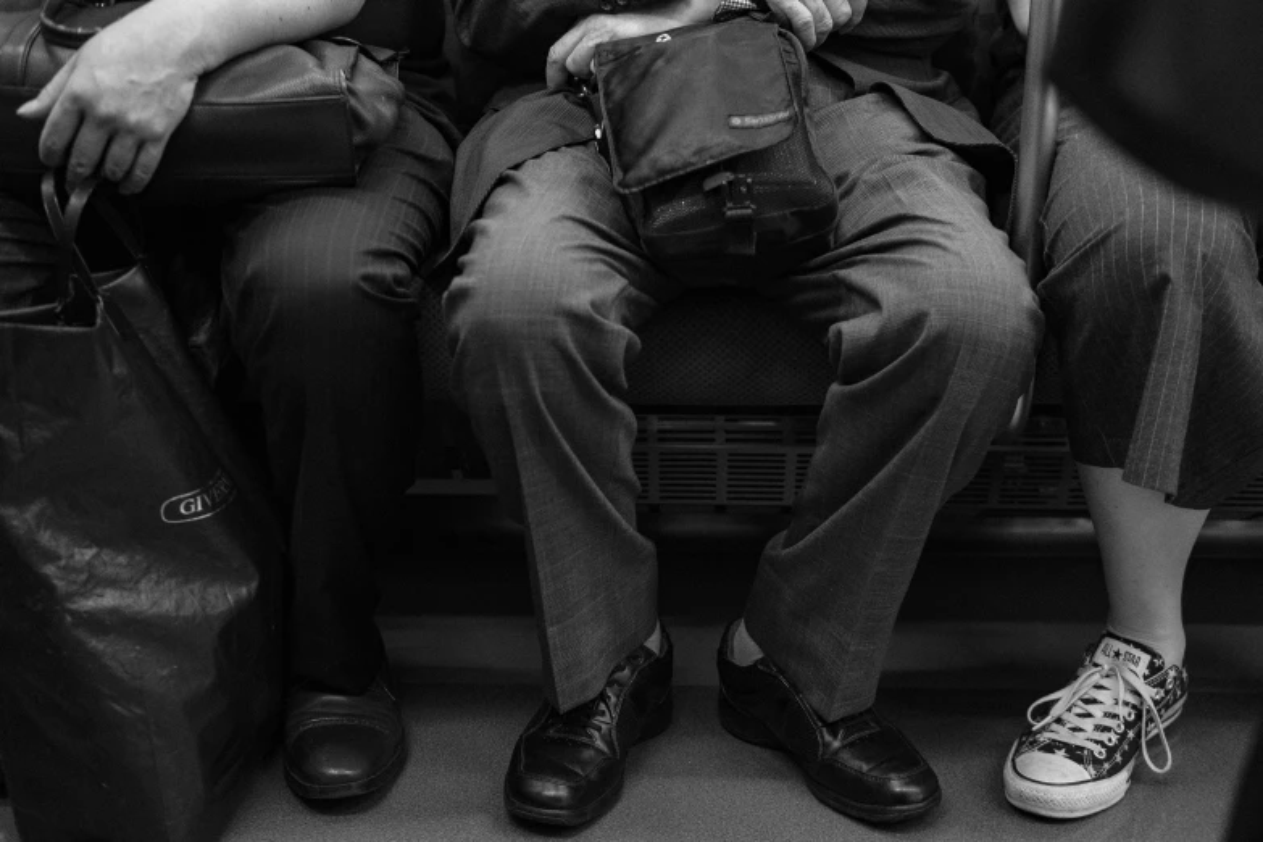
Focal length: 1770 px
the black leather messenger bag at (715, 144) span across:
0.19m
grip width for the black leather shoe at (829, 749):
0.10m
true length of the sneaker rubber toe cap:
0.08m
